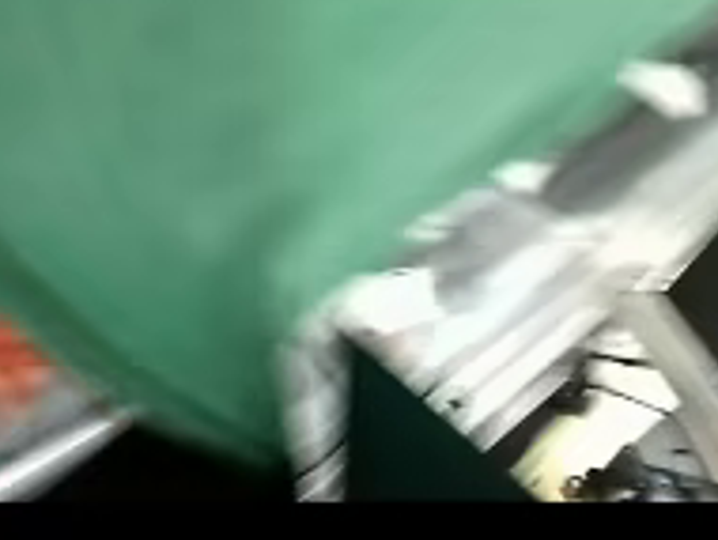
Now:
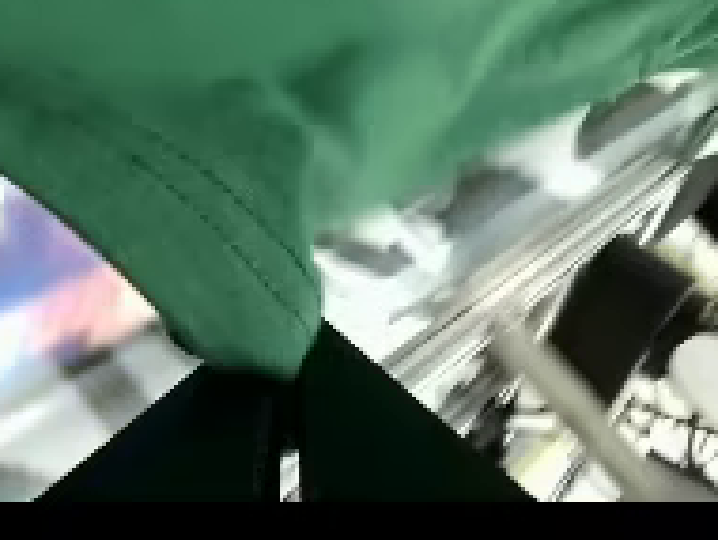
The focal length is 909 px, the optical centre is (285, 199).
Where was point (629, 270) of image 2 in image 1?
out of view
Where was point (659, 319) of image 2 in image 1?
out of view
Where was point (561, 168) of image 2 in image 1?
out of view
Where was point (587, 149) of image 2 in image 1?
out of view
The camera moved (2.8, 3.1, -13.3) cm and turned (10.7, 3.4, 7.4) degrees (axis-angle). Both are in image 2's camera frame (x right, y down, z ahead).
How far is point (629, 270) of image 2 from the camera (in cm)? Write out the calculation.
In image 1: out of view, so can't triangulate
Depth by eye ~ 70.9 cm
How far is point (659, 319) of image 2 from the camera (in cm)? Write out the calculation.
In image 1: out of view, so can't triangulate
Depth by eye ~ 68.7 cm
